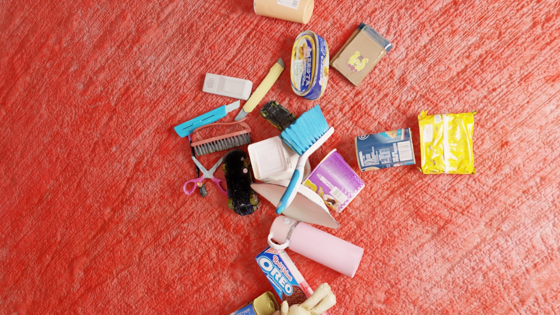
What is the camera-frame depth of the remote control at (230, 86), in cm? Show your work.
Edges: (204, 81), (251, 90)
Physical size parallel to the image plane ~ 11.7 cm
Size in pixels = sqrt((251 - 204)**2 + (90 - 81)**2) = 48 px
Focal length ~ 400 px
Depth = focal length * physical size / size in pixels = 400 * 11.7 / 48 = 97.5 cm
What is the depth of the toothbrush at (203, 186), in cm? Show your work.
Edges: (187, 135), (205, 195)
Physical size parallel to the image plane ~ 15.6 cm
Size in pixels = sqrt((205 - 187)**2 + (195 - 135)**2) = 63 px
Depth = focal length * physical size / size in pixels = 400 * 15.6 / 63 = 99.0 cm
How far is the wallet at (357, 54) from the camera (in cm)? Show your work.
Edges: (378, 33), (343, 75)
Physical size parallel to the image plane ~ 11.9 cm
Size in pixels = sqrt((378 - 343)**2 + (75 - 33)**2) = 55 px
Depth = focal length * physical size / size in pixels = 400 * 11.9 / 55 = 86.5 cm
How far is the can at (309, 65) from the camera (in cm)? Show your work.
Edges: (312, 30), (306, 99)
Physical size parallel to the image plane ~ 15.1 cm
Size in pixels = sqrt((312 - 306)**2 + (99 - 30)**2) = 69 px
Depth = focal length * physical size / size in pixels = 400 * 15.1 / 69 = 87.5 cm
